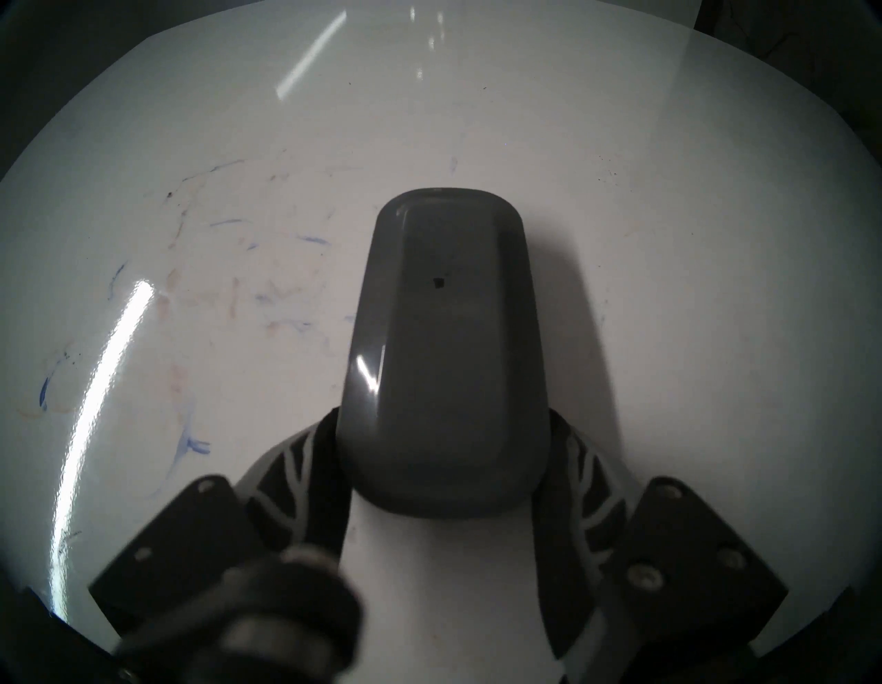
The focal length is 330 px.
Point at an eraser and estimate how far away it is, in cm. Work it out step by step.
Location: (441, 353)
Edges: (349, 353), (542, 353)
Apparent span = 542 - 349 = 193 px
True span ≈ 6.0 cm
Distance from the camera = focal length · true span / apparent span = 330 · 6.0 / 193 = 10.3 cm
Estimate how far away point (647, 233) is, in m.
0.161
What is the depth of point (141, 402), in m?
0.117
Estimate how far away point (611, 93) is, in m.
0.238
